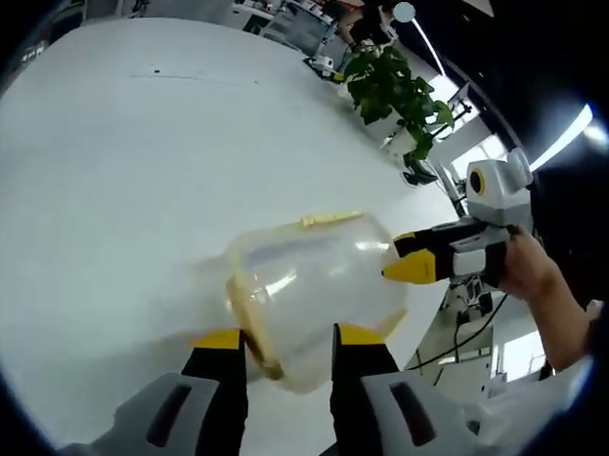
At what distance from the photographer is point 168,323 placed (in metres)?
0.120

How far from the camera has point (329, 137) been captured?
383 mm

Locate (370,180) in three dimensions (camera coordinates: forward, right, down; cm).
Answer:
(40.2, 13.6, -9.8)

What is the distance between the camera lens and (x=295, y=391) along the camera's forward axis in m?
0.149

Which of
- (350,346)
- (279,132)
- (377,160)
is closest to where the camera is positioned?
(350,346)

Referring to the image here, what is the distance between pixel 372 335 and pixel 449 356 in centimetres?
309.1

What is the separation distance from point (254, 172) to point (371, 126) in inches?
18.93

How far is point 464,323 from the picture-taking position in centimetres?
229.6

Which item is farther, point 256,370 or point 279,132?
point 279,132

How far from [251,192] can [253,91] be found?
0.779 feet

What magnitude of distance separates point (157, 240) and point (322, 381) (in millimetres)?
201

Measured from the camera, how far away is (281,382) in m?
0.147

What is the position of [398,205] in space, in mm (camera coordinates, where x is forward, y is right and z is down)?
(435, 213, -51)

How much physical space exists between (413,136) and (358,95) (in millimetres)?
212

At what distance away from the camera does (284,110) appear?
13.25 inches

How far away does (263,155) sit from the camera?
252 mm

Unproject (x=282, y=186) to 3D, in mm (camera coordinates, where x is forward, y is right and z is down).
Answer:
(248, -27, -50)

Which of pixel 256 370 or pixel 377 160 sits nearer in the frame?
pixel 256 370

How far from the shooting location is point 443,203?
79.9 centimetres

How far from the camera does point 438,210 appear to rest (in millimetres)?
678

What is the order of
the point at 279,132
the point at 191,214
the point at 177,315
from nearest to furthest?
the point at 177,315
the point at 191,214
the point at 279,132

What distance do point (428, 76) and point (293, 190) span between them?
419.9 cm
